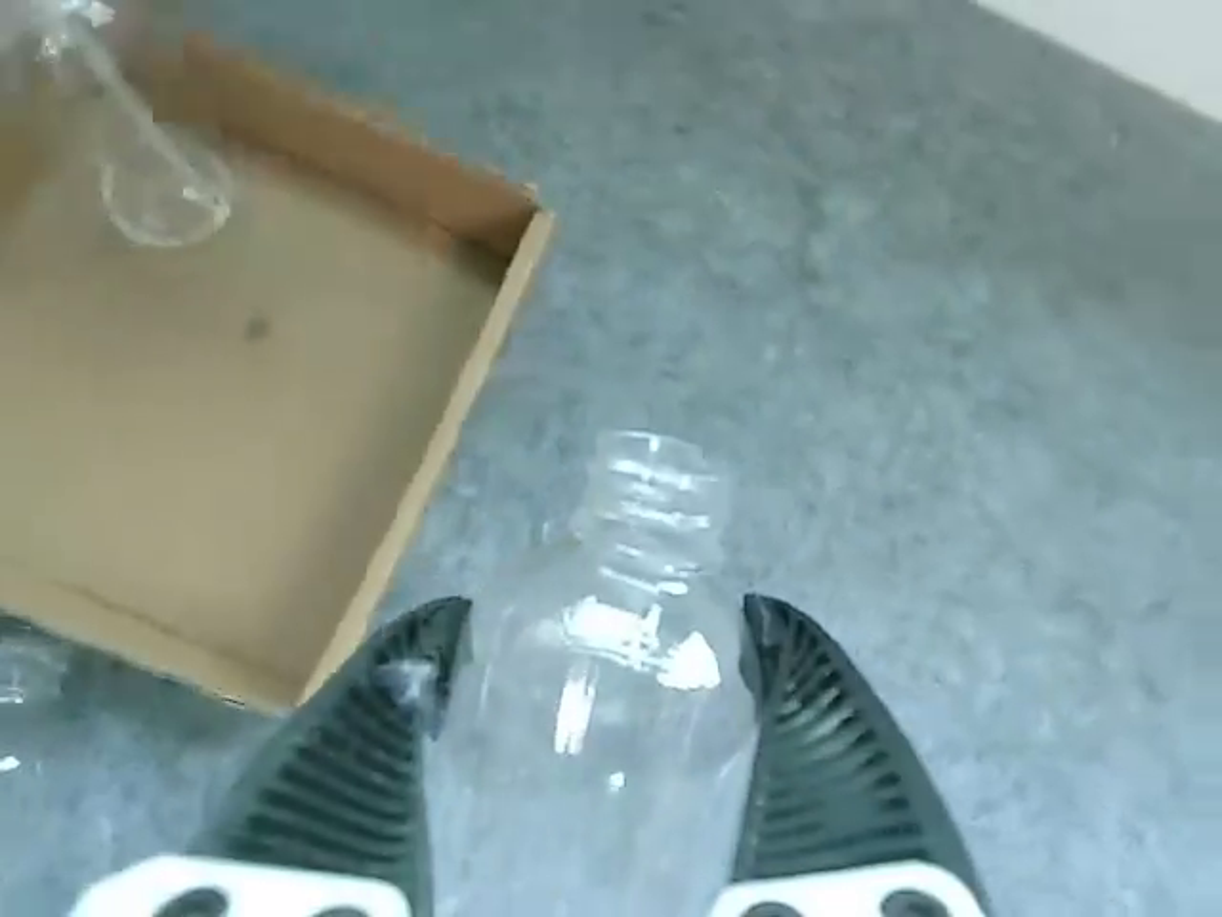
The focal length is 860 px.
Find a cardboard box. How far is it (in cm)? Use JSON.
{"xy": [235, 409], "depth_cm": 25.8}
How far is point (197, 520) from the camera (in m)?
0.25
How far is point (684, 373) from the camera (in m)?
0.29
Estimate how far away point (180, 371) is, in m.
0.26
